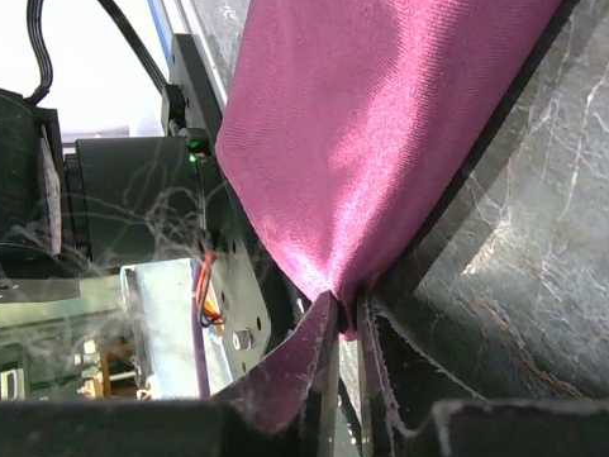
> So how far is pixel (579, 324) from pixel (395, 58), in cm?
~5.8 centimetres
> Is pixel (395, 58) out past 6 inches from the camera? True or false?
false
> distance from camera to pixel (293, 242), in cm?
~15.8 centimetres
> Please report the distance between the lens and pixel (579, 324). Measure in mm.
~89 millimetres
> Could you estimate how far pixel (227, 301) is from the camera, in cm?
~27.3 centimetres
